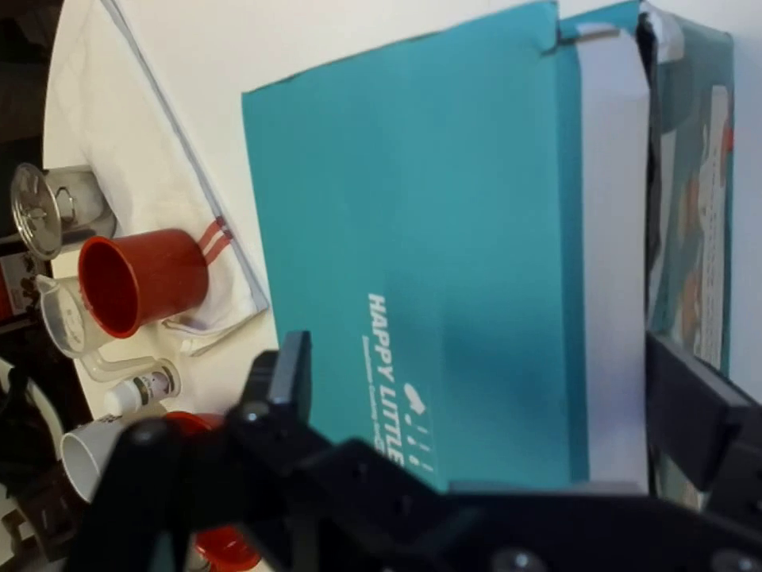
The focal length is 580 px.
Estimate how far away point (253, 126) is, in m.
0.238
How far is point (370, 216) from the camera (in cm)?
19.3
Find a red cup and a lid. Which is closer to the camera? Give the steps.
Red cup: pixel (167, 271), depth: about 50.4 cm
Lid: pixel (421, 175), depth: about 16.9 cm
Depths: 16.9 < 50.4
Answer: lid
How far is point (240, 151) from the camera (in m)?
0.483
